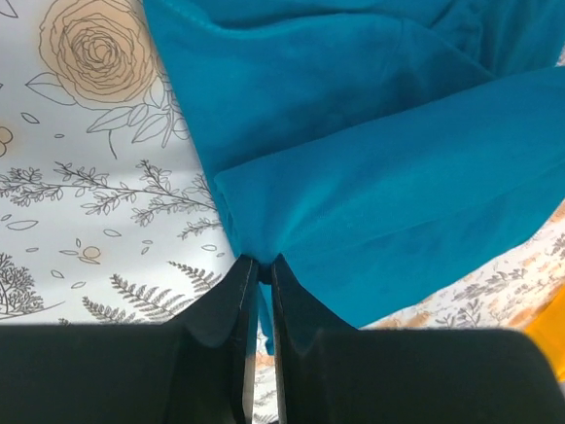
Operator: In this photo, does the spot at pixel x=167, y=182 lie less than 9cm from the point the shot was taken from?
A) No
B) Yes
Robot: A
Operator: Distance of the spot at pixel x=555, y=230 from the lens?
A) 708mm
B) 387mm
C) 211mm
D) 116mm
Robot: B
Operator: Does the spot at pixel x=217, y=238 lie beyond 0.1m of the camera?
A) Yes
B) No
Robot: A
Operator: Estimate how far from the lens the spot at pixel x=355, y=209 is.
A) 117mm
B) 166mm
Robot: B
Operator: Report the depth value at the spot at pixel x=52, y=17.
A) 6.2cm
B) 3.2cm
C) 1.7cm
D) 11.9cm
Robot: D
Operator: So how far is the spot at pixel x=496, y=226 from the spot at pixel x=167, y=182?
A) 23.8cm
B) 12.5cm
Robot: A
